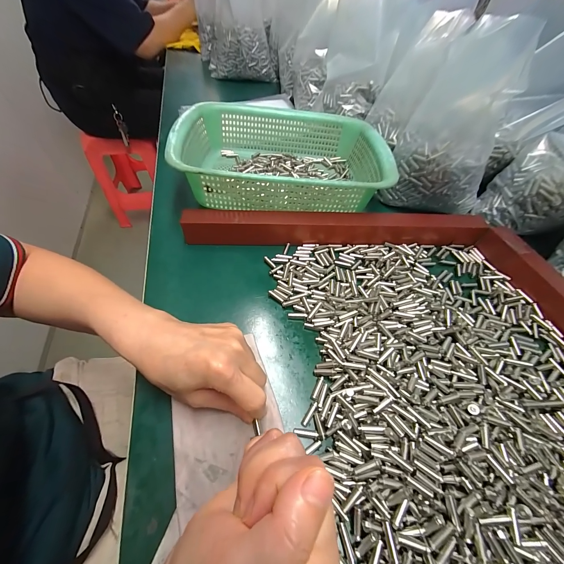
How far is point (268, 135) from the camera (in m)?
0.341
